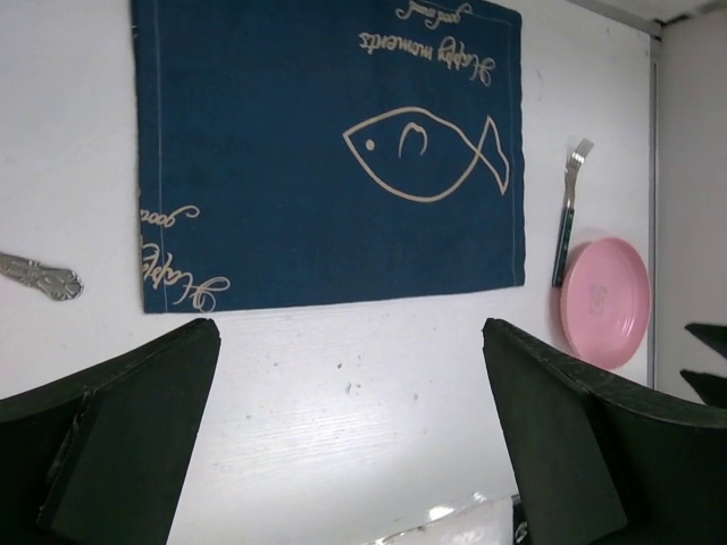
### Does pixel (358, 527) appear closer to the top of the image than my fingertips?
No.

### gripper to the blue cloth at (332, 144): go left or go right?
I'd say left.

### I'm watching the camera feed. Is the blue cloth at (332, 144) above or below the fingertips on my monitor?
The blue cloth at (332, 144) appears above the fingertips in the picture.

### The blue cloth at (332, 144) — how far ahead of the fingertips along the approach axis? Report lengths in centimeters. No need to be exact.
Close to 32 centimeters.

